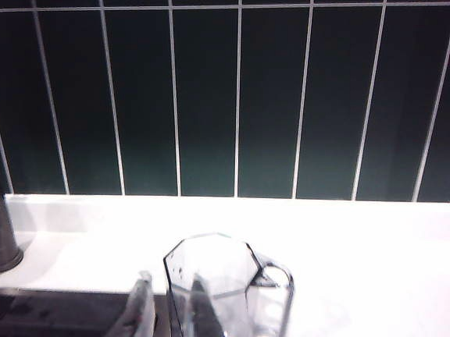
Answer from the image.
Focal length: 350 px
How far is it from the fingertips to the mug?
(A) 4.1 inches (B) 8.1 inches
B
